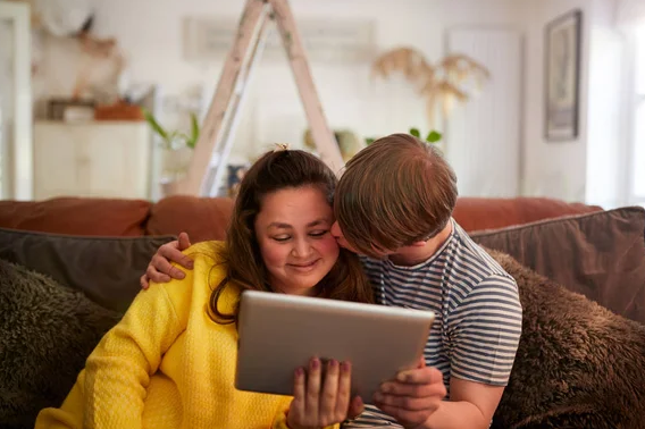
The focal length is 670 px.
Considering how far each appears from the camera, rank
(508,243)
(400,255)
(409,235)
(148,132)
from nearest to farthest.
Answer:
1. (409,235)
2. (400,255)
3. (508,243)
4. (148,132)

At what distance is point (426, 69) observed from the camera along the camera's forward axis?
5498mm

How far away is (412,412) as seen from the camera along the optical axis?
1016 mm

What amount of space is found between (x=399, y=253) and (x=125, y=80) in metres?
4.68

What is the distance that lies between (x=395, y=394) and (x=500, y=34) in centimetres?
511

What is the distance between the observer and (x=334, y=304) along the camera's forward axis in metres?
0.88

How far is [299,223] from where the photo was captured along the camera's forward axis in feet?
4.16

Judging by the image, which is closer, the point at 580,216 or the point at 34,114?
the point at 580,216

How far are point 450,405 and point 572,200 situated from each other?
12.7 ft

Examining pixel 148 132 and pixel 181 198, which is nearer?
pixel 181 198

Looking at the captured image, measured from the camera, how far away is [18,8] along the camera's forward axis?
505 centimetres

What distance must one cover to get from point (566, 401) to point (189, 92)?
4758mm

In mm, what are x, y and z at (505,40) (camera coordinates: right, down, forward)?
(1530, -1454, 5606)

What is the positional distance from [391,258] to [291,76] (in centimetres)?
442

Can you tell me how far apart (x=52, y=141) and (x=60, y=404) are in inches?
159

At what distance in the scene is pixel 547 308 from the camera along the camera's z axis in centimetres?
145

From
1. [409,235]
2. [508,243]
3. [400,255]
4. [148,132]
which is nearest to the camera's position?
[409,235]

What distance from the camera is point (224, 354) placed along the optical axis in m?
1.25

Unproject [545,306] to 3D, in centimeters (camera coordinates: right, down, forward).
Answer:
(48, 20, 146)

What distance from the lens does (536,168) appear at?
17.8ft

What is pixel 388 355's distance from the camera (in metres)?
0.94

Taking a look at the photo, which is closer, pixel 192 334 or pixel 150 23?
pixel 192 334

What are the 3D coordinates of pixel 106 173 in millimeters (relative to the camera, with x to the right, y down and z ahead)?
(-1654, -317, 5159)
